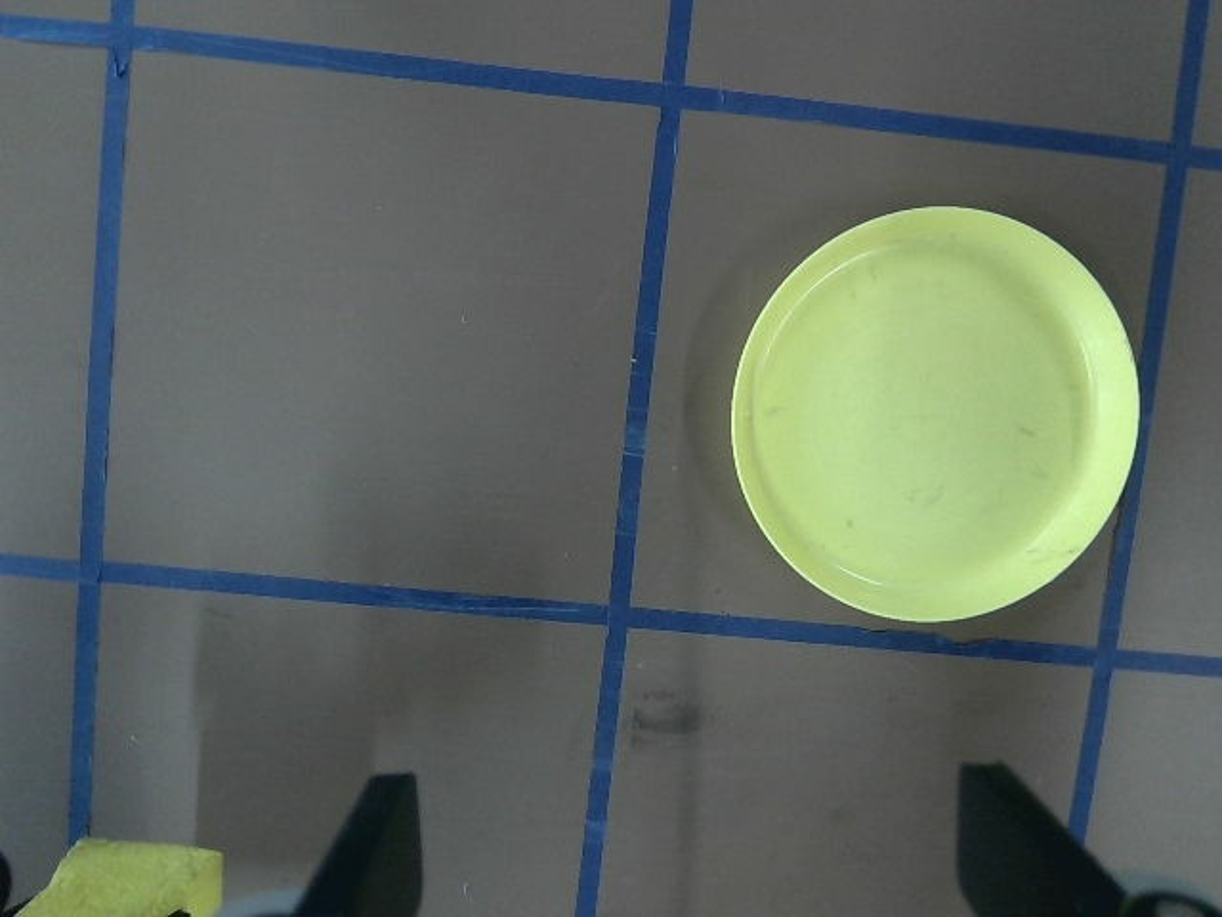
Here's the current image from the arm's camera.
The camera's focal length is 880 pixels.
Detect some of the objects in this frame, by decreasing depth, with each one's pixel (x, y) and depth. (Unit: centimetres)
yellow-green plate: [934, 413]; 40.5 cm
yellow sponge: [96, 877]; 35.6 cm

